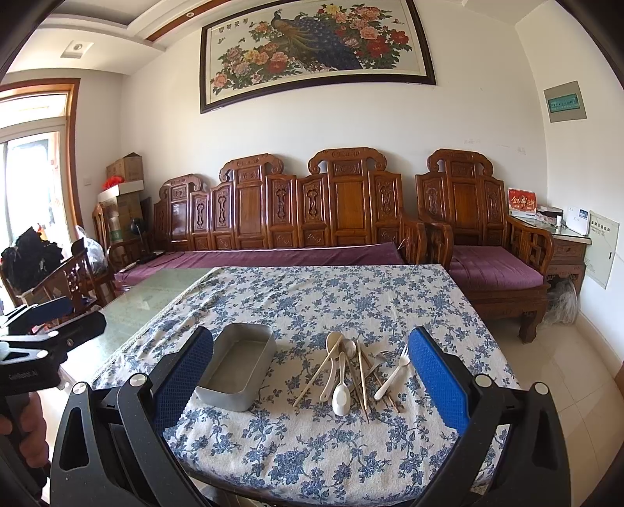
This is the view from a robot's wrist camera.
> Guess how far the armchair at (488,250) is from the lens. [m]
1.21 metres
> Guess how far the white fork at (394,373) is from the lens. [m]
0.41 metres
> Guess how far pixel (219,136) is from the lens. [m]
1.61 metres
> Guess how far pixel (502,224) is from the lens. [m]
1.26 metres
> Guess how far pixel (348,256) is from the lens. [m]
1.37 metres
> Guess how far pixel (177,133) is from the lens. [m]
1.66 metres
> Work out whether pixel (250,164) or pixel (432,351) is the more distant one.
pixel (250,164)
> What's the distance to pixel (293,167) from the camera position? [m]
1.61 metres
